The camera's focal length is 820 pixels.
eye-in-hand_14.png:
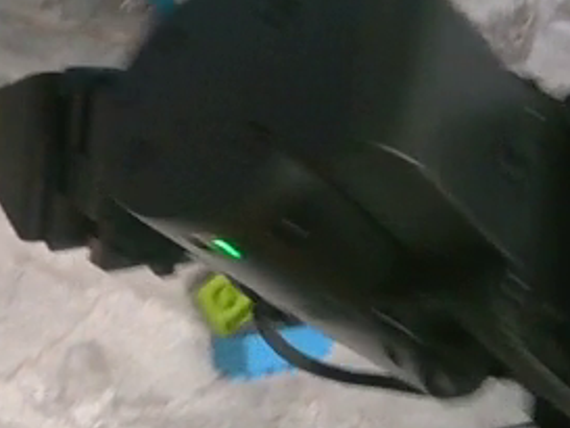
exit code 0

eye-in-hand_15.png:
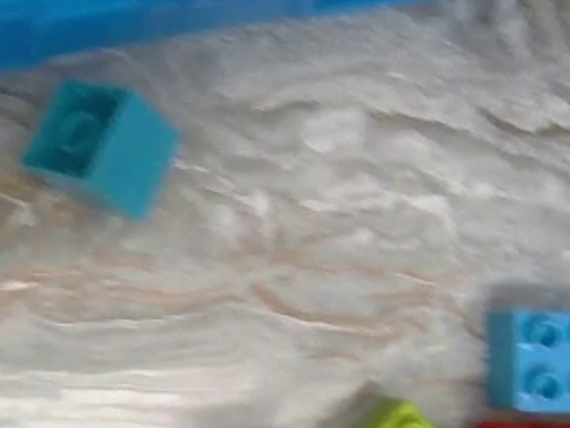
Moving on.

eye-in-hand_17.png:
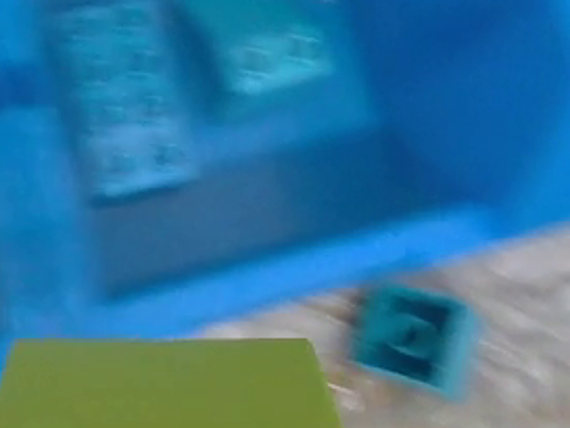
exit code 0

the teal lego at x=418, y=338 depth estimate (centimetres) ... 29.2
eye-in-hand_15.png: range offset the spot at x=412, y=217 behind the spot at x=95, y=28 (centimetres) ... 6.3
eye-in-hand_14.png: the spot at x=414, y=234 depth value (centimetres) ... 16.4
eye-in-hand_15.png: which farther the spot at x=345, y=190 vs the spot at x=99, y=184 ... spot at x=345, y=190
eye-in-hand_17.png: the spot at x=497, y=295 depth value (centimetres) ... 32.7
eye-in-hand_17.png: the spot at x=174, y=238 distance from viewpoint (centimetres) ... 28.9
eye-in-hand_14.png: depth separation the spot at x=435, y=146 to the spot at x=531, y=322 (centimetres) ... 3.3
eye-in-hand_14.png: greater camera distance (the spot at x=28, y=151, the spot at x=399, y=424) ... spot at x=399, y=424
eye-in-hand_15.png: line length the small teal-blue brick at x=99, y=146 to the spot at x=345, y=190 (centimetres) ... 9.0
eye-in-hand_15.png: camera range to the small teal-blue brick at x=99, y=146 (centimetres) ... 23.5
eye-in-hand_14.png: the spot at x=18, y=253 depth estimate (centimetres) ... 39.7
